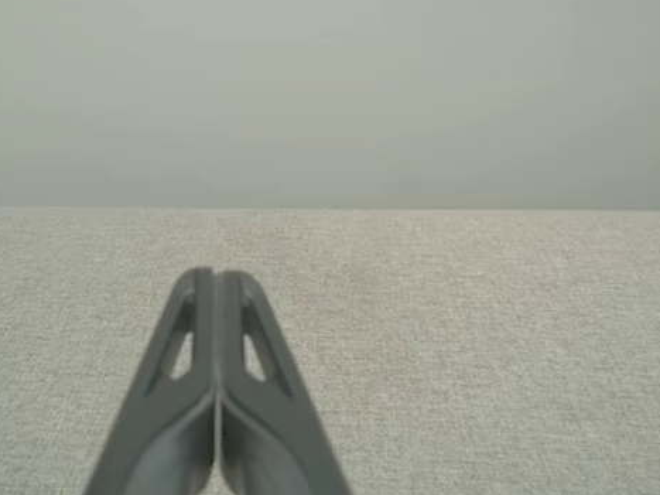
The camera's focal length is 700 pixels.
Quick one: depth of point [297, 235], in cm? Maybe 44.3 centimeters.
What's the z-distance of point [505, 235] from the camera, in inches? I'd say 18.0 inches.
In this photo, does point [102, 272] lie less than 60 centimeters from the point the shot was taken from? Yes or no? yes
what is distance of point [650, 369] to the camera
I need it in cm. 34.5 centimeters, roughly.
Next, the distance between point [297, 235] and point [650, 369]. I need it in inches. I get 7.9 inches.
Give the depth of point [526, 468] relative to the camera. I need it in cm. Roughly 28.7 centimeters from the viewpoint.
